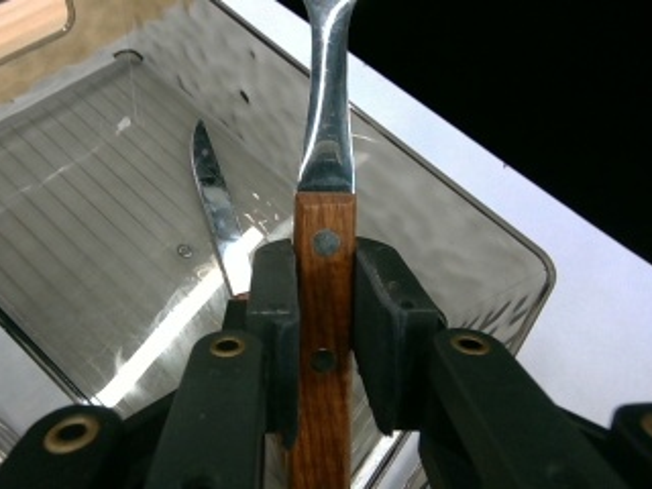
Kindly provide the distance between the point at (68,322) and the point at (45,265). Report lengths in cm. They're about 3.2 centimeters apart.
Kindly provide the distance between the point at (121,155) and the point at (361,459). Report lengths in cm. They're about 20.0 centimeters apart.
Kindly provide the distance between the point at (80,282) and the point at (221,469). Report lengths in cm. They're about 18.8 centimeters apart.
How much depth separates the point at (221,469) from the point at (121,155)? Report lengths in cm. My estimate is 19.3 centimeters.
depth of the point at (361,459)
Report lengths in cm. 20.2 centimeters from the camera.
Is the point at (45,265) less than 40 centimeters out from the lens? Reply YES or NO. YES
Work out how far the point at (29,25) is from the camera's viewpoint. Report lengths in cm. Depth: 20.9 centimeters.
